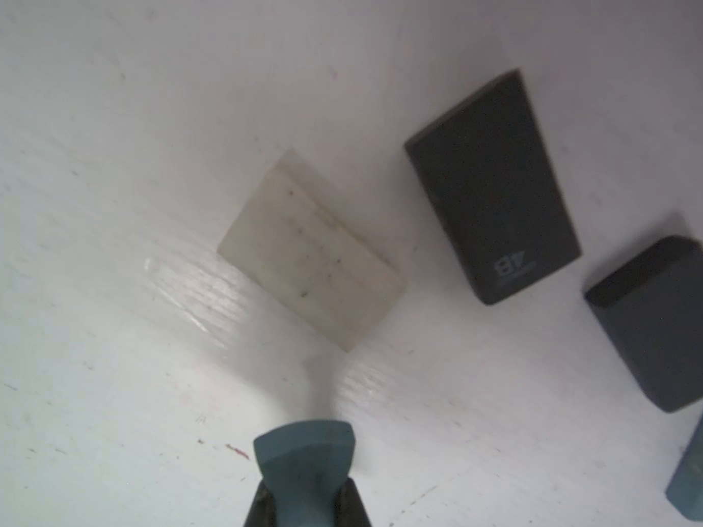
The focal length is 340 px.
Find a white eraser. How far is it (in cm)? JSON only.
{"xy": [309, 248], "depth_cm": 8.5}
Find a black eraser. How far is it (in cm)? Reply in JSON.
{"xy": [491, 190], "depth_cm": 7.9}
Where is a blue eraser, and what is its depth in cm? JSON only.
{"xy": [304, 454], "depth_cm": 8.6}
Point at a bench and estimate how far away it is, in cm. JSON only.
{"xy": [36, 265], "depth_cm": 9.7}
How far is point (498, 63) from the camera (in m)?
0.077
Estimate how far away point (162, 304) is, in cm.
10.1
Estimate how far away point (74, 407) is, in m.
0.116
